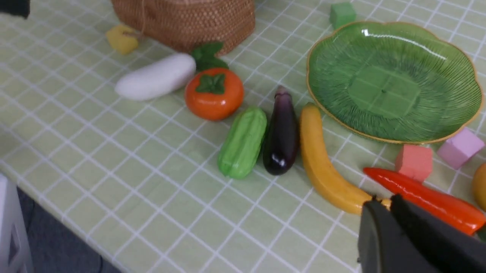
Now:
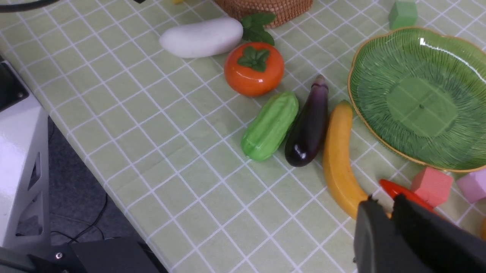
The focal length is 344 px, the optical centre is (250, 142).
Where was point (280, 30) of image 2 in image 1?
[232, 55]
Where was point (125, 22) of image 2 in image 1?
[79, 81]
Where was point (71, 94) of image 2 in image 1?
[37, 160]
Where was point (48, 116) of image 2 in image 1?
[17, 187]
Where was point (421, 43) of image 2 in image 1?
[366, 34]
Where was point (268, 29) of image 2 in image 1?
[220, 56]
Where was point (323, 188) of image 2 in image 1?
[310, 189]
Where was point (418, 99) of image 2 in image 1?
[378, 85]
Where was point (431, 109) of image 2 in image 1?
[394, 91]
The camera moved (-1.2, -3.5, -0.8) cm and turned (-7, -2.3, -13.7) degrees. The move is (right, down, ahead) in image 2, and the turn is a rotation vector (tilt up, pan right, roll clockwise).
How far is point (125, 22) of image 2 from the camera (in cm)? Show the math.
Match in image 1: (79, 81)
Lens distortion: small
Without the rotation = (79, 81) rotated by (7, 2.3, 13.7) degrees = (114, 0)
Parallax in y = 0 - 22 = -22 px
Pixels from centre = 0 - 142 = -142 px
Depth = (focal length * move down - pixels from centre * move ahead) / parallax = (344 * (-3.5) - (-142) * (-0.8)) / (-22) = (-1204 - 113.6) / (-22) = -1317.6 / (-22) = 59.9 cm
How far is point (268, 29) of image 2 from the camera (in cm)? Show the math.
Match in image 1: (220, 56)
Lens distortion: small
Without the rotation = (220, 56) rotated by (7, 2.3, 13.7) degrees = (260, 7)
Parallax in y = 7 - 29 = -22 px
Pixels from centre = 7 - 142 = -135 px
Depth = (focal length * move down - pixels from centre * move ahead) / parallax = (344 * (-3.5) - (-135) * (-0.8)) / (-22) = (-1204 - 108) / (-22) = -1312 / (-22) = 59.6 cm
